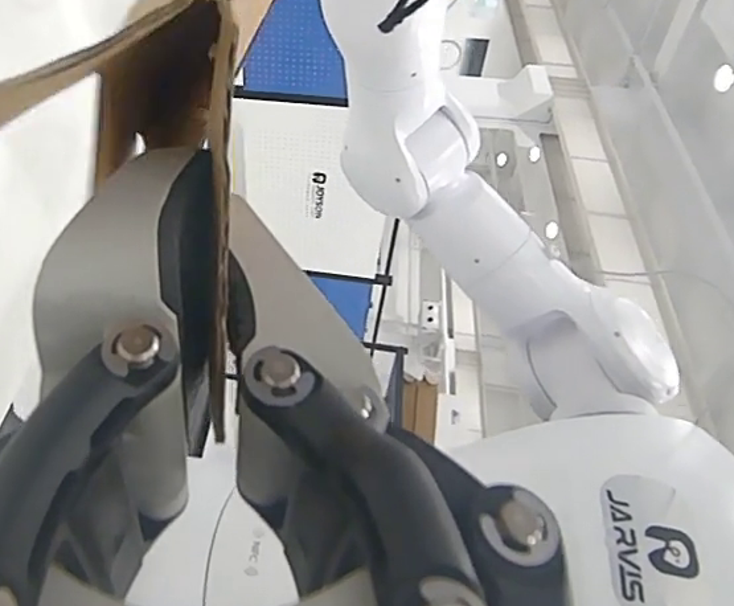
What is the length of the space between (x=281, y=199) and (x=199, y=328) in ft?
12.770

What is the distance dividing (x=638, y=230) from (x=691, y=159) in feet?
2.257

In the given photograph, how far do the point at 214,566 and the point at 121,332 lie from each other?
1.727ft

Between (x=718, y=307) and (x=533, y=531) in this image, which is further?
(x=718, y=307)

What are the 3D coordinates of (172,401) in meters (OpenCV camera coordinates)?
(-0.027, 0.014, 0.087)

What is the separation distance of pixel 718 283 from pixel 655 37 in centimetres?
222.3

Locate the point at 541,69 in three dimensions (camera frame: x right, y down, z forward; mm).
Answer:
(1646, -2192, 6174)

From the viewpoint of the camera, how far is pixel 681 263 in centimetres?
541.7

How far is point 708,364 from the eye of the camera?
17.076 ft

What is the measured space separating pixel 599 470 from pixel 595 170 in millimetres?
5830

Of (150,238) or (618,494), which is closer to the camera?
(150,238)

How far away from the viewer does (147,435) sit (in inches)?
3.37

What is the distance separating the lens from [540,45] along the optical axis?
6.342 meters

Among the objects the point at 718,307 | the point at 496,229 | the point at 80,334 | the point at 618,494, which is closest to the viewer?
the point at 80,334

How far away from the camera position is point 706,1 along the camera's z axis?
526.5 centimetres

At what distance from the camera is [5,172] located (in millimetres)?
392

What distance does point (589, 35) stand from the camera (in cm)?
620.2

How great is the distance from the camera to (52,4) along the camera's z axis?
1.340 ft

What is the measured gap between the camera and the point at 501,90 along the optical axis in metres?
6.280

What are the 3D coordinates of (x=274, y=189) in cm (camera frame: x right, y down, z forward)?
(-55.8, -69.1, 388.3)

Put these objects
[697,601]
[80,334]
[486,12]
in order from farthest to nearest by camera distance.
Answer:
[486,12] > [697,601] > [80,334]

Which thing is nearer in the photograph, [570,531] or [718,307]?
[570,531]

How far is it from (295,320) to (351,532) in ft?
0.110
